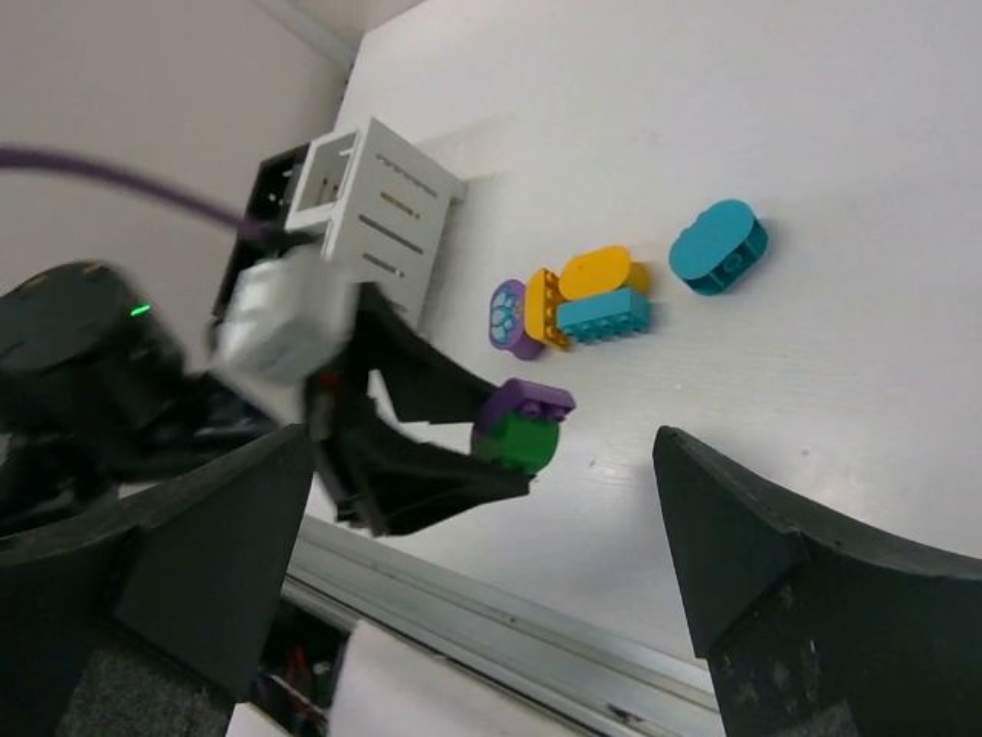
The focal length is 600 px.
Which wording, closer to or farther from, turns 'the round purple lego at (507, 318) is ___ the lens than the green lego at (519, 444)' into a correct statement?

farther from

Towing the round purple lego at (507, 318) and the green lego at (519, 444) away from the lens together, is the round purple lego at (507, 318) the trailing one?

no

